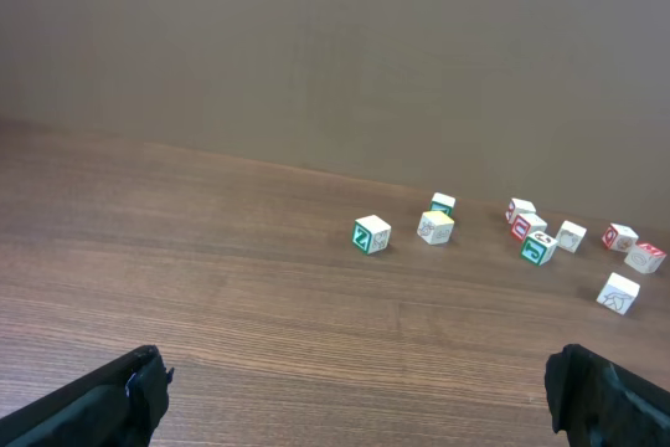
- in the frame, does the pale cube seen at (617, 297) sit left or right of the blue-marked cube seen at (371, 229)?
- right
- Moving the red-banded cube seen at (644, 258) toward the blue-marked cube seen at (371, 229): is that a move to the left or to the right in this view?
- left
- Looking at the picture, is the blue-marked cube seen at (371, 229) down or up from the pale cube seen at (617, 297)? Just say which.
- up
- Robot gripper fingers open to 3 in: is the blue-marked cube seen at (371, 229) too wide to fit between them?
- no
